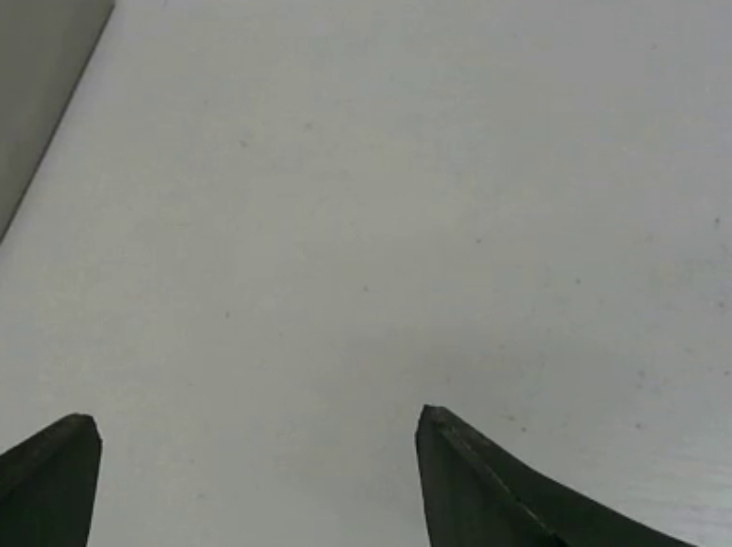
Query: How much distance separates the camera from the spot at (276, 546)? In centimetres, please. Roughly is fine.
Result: 34
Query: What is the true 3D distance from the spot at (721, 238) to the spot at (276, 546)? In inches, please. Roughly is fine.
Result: 9
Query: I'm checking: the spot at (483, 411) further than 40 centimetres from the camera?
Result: no
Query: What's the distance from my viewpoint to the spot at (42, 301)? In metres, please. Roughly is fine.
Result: 0.48
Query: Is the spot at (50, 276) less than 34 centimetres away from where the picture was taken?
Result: no
